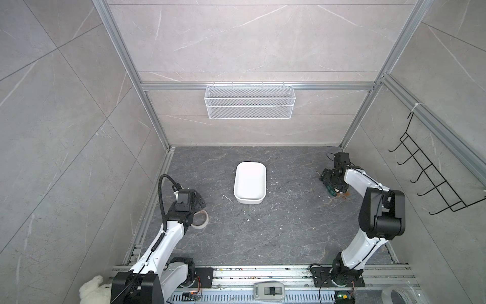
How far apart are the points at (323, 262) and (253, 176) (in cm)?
52.5
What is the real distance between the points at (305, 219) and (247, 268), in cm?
35.7
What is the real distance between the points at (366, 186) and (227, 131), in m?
0.83
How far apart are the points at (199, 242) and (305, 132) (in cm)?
88.4
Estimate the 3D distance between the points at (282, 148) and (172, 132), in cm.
72.1
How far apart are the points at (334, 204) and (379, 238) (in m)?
0.45
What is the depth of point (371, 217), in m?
0.50
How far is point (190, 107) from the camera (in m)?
1.04
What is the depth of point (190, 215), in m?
0.63
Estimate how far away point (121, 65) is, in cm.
82.3
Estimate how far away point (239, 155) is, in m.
1.18
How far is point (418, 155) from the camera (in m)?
0.74
